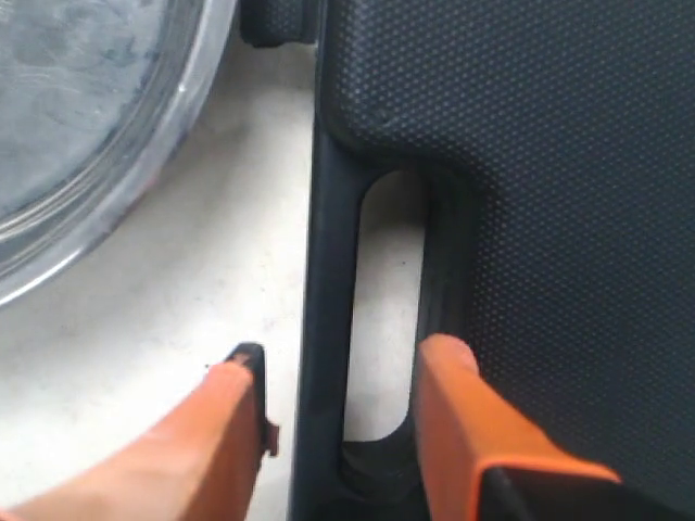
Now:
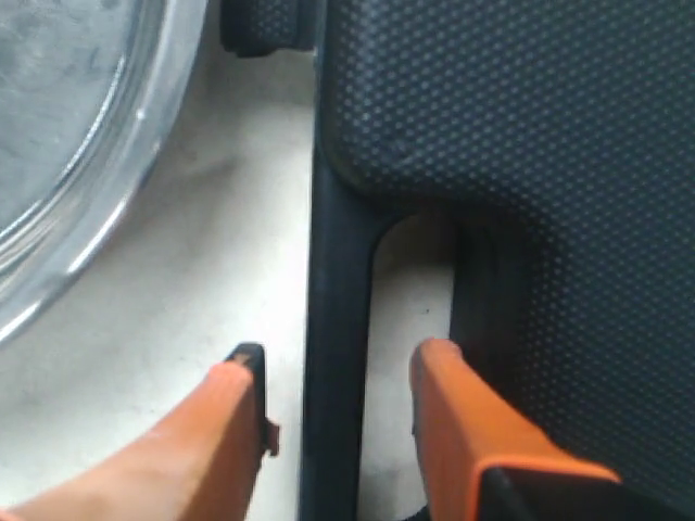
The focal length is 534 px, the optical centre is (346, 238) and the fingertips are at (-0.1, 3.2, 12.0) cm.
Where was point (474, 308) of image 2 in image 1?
[439, 250]
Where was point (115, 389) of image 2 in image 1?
[140, 322]
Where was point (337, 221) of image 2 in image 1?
[332, 178]
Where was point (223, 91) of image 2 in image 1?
[237, 76]
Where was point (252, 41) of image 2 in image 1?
[265, 35]
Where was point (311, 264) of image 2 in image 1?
[310, 217]
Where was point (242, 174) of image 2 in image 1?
[252, 146]
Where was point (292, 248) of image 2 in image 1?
[292, 205]
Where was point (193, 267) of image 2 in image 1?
[209, 222]
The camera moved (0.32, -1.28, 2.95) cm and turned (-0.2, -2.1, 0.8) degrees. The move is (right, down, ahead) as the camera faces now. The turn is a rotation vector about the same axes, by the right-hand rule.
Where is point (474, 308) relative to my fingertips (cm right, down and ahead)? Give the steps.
Match in image 1: (439, 250)
Lens distortion: small
With the camera's turn undone = (439, 250) rotated by (0.2, 2.1, -0.8) degrees = (459, 247)
Parallax in y = 247 - 308 = -61 px
Pixels from centre = 247 - 238 = 9 px
Depth = (focal length * move down - pixels from centre * move ahead) / parallax = (534 * (-1.28) - 9 * 2.95) / (-61) = (-683.52 - 26.55) / (-61) = -710.07 / (-61) = 11.6 cm
Right of the camera = (x - centre x) * depth / focal length = (474 - 346) * 11.6 / 534 = 2.8 cm
Down from the camera = (y - centre y) * depth / focal length = (308 - 238) * 11.6 / 534 = 1.5 cm
From the fingertips = (right, down, depth) - fingertips = (2.8, 1.5, 11.6) - (-0.1, 3.2, 12.0) = (2.9, -1.7, -0.4) cm
Would the fingertips close on that exact spot? maybe
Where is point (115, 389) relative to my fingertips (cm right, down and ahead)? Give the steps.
Match in image 1: (140, 322)
Lens distortion: small
With the camera's turn undone = (140, 322) rotated by (0.2, 2.1, -0.8) degrees = (163, 322)
Parallax in y = 322 - 389 = -67 px
Pixels from centre = 322 - 238 = 84 px
Depth = (focal length * move down - pixels from centre * move ahead) / parallax = (534 * (-1.28) - 84 * 2.95) / (-67) = (-683.52 - 247.8) / (-67) = -931.32 / (-67) = 13.9 cm
Right of the camera = (x - centre x) * depth / focal length = (115 - 346) * 13.9 / 534 = -6.0 cm
Down from the camera = (y - centre y) * depth / focal length = (389 - 238) * 13.9 / 534 = 3.9 cm
From the fingertips = (right, down, depth) - fingertips = (-6.0, 3.9, 13.9) - (-0.1, 3.2, 12.0) = (-5.9, 0.7, 1.9) cm
Would the fingertips close on that exact spot? no
